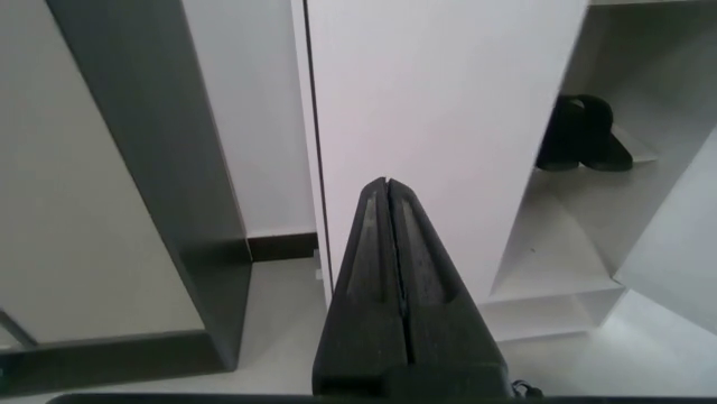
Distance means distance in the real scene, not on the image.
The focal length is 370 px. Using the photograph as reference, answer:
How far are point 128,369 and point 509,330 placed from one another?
2.260ft

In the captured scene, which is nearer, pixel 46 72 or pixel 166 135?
pixel 46 72

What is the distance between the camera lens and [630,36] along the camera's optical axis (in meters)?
0.57

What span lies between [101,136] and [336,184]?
23.6cm

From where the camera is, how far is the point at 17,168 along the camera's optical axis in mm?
362

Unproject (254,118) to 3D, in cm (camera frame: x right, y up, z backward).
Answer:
(-18.2, 15.7, -65.1)

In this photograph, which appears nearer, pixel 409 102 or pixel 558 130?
pixel 409 102

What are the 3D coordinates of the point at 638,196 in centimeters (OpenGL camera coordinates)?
(43.8, 1.5, -56.4)

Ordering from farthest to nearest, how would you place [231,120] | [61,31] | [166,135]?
[231,120], [166,135], [61,31]

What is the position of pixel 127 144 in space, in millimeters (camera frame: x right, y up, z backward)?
(-229, 62, -362)

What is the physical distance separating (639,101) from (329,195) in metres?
0.51

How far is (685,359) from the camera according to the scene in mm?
679

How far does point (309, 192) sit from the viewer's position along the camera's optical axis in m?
0.77

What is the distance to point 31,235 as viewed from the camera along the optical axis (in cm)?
41.3

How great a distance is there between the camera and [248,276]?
804mm

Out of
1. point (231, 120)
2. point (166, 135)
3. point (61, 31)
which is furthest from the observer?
point (231, 120)

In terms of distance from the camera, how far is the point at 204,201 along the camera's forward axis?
1.861ft

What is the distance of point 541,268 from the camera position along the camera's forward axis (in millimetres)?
645

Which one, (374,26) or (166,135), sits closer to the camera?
(374,26)

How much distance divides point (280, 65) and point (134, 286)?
39.5 centimetres

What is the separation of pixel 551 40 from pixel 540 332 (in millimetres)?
541

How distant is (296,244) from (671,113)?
709 mm

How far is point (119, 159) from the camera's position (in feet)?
1.21
